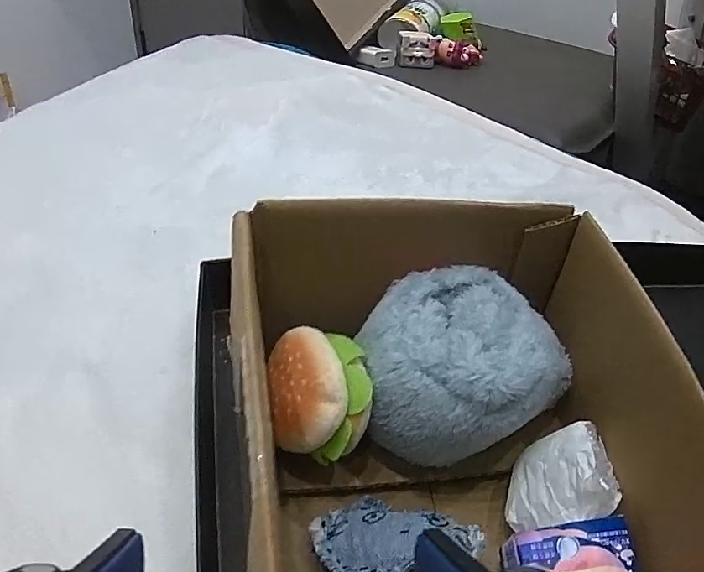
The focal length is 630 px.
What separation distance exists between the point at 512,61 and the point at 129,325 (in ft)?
2.236

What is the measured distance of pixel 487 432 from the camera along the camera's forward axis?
0.735 feet

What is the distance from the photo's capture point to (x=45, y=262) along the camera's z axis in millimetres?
387

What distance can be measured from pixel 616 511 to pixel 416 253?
13.6 cm

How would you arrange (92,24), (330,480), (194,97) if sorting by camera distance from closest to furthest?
1. (330,480)
2. (194,97)
3. (92,24)

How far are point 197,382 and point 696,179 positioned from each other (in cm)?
89.6

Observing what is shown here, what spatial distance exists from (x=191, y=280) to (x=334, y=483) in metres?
0.174

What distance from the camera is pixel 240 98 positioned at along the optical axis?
1.902 feet

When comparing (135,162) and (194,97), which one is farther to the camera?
(194,97)

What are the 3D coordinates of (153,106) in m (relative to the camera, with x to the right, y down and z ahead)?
(-0.187, -0.181, 0.574)

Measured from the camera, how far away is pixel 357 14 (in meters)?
0.768

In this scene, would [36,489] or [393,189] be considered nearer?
[36,489]

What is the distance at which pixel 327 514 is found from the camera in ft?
0.792

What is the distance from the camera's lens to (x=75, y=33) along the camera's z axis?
1.432 meters

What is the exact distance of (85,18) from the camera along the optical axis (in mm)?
1440

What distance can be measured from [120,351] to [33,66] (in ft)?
4.522

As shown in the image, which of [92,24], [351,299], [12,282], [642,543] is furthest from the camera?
[92,24]

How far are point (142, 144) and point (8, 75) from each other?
111.4cm

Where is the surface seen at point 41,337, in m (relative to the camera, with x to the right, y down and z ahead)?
(-0.179, 0.026, 0.331)

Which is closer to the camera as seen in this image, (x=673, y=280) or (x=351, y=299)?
(x=351, y=299)

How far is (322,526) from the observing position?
23.0 centimetres

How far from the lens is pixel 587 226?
26.1 centimetres

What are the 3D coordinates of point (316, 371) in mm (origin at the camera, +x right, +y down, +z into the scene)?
(-13, 31, 225)
